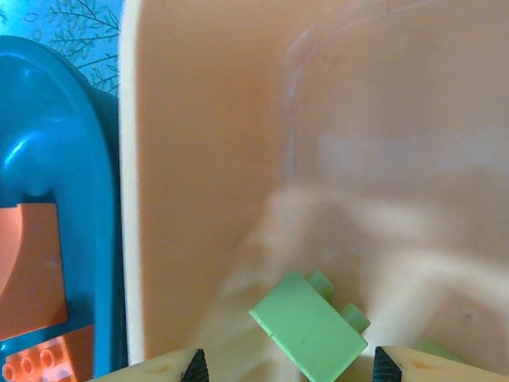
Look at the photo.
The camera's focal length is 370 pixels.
**Which of the image's two halves, left or right, should you print if you want the orange brick seen at (21, 282) out of the print?
[a] right
[b] left**
a

**Which way should the camera pan to bring the orange brick seen at (21, 282) to the centre of the view, right or left?
[a] right
[b] left**
b

